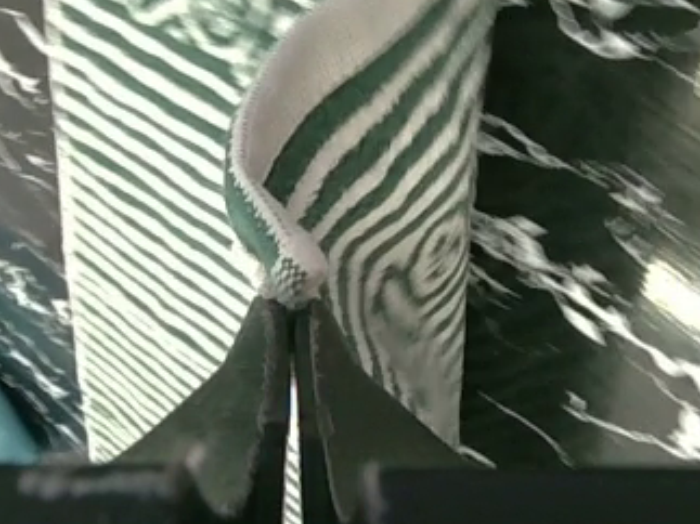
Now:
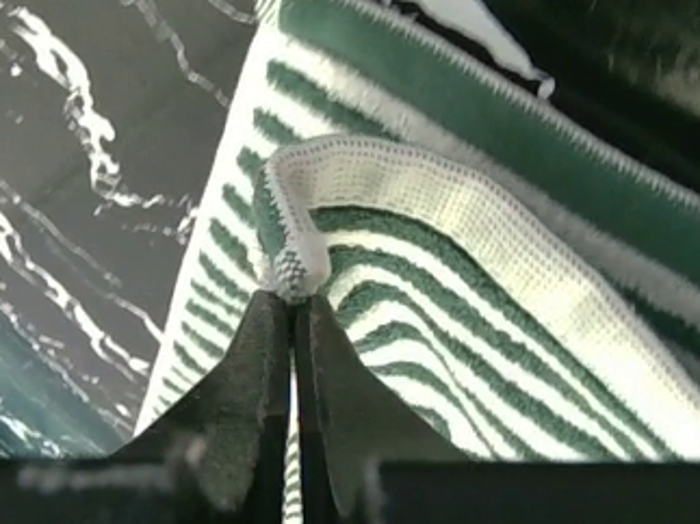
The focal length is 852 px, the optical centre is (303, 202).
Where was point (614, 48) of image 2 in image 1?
out of view
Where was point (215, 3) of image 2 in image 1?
out of view
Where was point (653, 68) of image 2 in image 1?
out of view
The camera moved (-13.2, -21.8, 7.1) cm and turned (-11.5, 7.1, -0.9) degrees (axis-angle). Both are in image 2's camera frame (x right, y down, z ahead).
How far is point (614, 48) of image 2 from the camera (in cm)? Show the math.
In image 1: out of view, so can't triangulate
Depth ≈ 13.6 cm
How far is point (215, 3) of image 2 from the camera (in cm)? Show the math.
In image 1: out of view, so can't triangulate
Depth ≈ 18.0 cm
